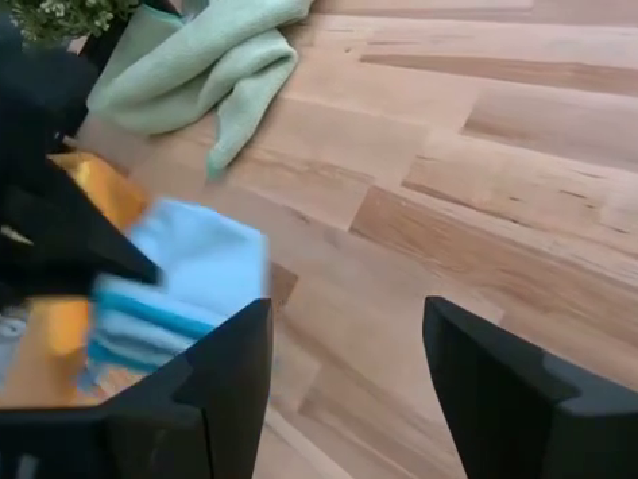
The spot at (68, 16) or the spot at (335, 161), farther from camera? The spot at (68, 16).
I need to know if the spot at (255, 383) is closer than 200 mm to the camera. Yep.
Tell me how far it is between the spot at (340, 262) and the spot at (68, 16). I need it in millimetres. About 376 mm.
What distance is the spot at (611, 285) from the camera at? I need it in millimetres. About 227 mm.
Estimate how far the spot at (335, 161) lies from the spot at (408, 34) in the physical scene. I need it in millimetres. About 119 mm.
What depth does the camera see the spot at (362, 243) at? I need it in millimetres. About 312 mm.
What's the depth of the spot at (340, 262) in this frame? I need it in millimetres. About 315 mm.
